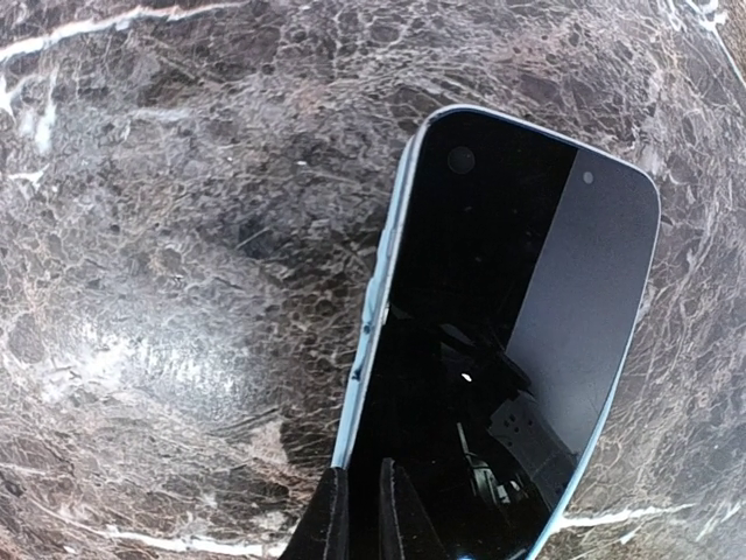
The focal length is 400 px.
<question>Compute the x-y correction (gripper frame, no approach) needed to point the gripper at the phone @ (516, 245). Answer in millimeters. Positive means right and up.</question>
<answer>[35, 57]</answer>
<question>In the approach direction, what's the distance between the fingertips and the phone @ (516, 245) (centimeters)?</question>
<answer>2.0</answer>
